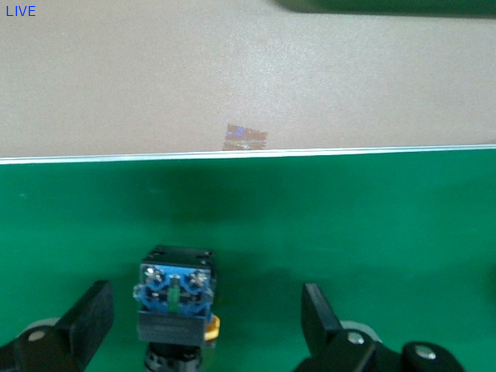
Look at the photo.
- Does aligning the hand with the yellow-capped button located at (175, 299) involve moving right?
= no
